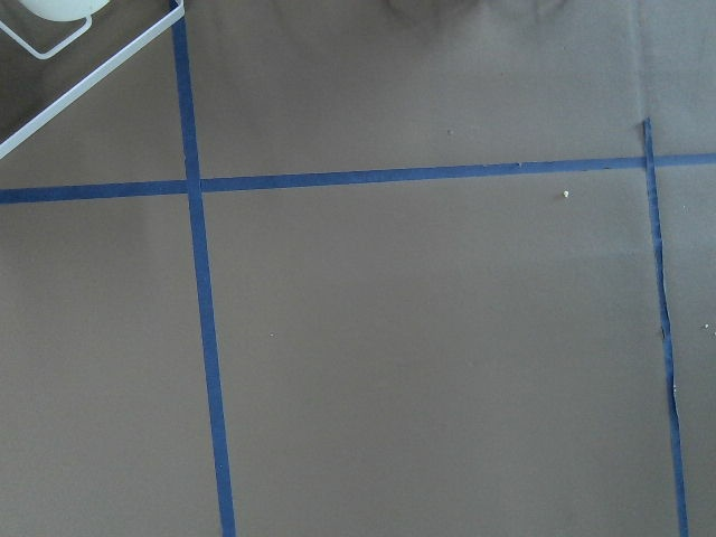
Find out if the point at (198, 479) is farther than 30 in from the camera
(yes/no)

No

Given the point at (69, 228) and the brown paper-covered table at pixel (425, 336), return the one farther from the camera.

brown paper-covered table at pixel (425, 336)

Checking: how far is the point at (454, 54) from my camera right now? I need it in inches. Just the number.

17.0

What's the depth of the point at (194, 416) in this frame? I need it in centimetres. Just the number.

37.9

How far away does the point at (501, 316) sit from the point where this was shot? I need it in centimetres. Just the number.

44.0

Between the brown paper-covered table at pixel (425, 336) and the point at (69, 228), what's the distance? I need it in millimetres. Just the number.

275

